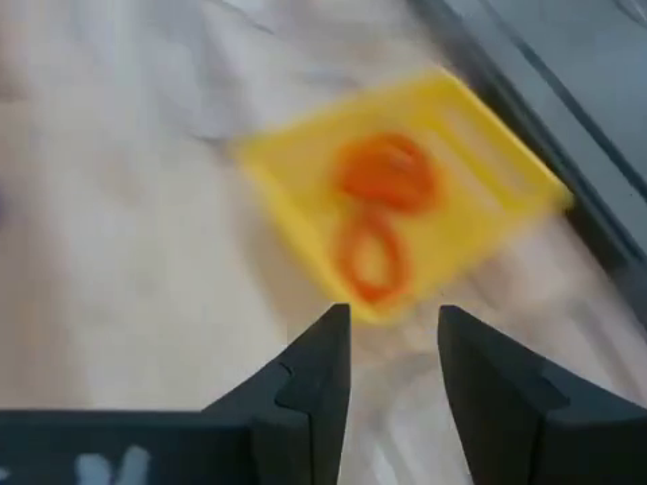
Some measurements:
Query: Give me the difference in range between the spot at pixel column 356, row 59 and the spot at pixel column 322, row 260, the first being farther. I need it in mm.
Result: 153 millimetres.
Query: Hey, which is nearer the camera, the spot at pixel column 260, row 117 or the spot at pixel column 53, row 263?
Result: The spot at pixel column 53, row 263.
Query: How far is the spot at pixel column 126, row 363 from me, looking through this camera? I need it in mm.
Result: 217 millimetres.
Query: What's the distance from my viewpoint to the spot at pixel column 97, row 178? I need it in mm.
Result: 264 millimetres.
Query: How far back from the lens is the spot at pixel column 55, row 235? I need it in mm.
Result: 244 millimetres.
